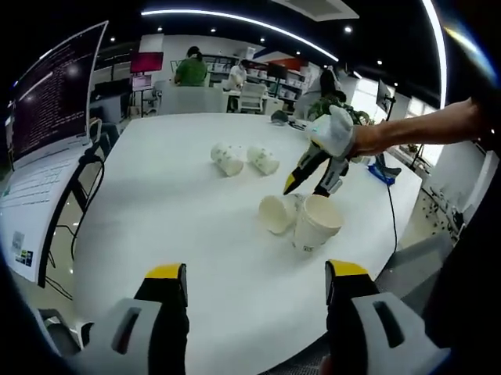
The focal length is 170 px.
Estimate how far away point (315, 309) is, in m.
0.20
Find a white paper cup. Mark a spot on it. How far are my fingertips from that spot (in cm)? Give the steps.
Where the fingertips would meet: at (251, 250), depth ≈ 12.4 cm
White paper cup: at (260, 156), depth ≈ 47.5 cm
Ahead = object depth − fingertip depth = 47.5 − 12.4 = 35.1 cm
Right of the fingertips ≈ 2.0 cm
Down from the fingertips ≈ -13.9 cm
Distance = √(ahead² + right² + down²) = √(35.1² + 2.0² + (-13.9)²) = 37.8 cm
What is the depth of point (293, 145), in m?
0.76
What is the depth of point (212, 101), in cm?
101.7
